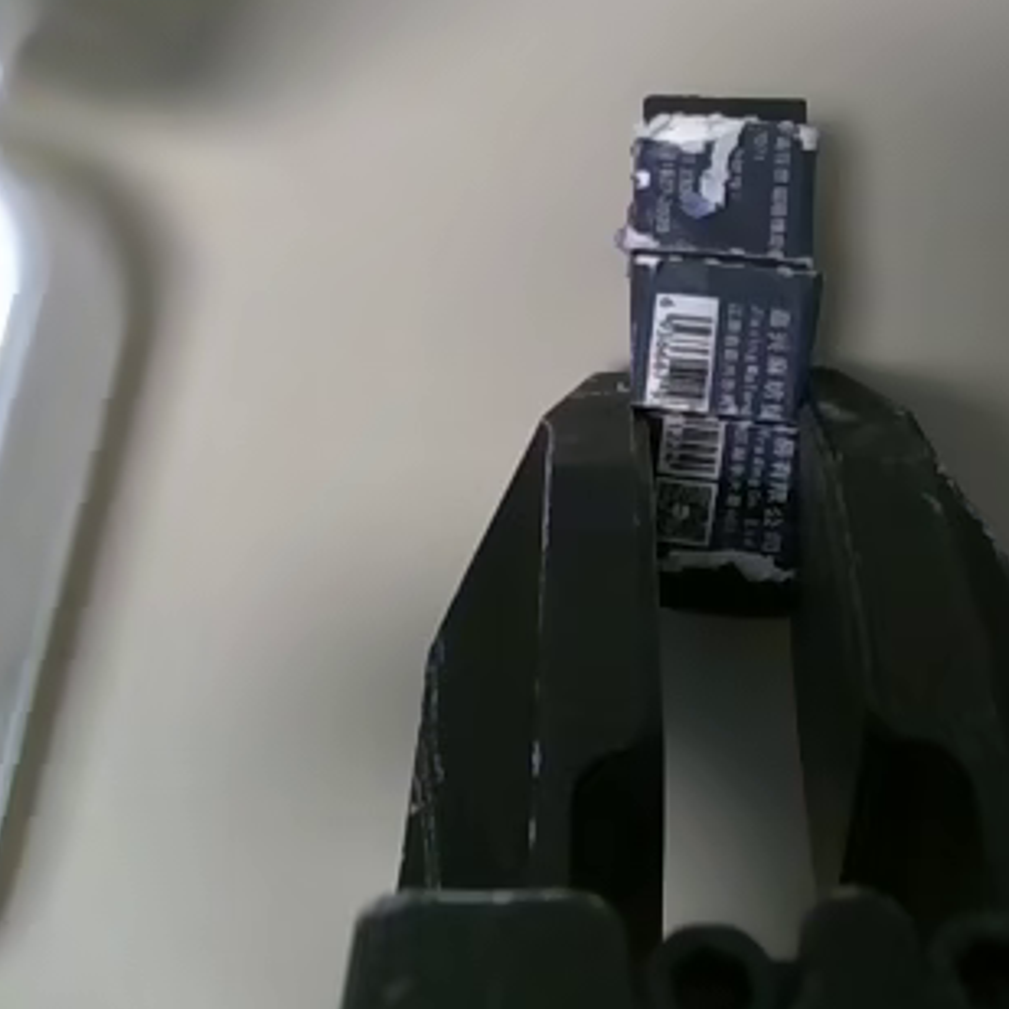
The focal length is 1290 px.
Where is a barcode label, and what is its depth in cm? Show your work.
Location: (684, 321)
Edges: (676, 410), (688, 293)
Apparent size = √((688 - 676)² + (410 - 293)²) = 118 px
True size ≈ 1.0 cm
Depth = focal length · true size / apparent size = 1290 · 1.0 / 118 = 10.9 cm
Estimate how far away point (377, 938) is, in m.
0.060
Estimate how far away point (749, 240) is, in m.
0.113
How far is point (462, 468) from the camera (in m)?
0.123
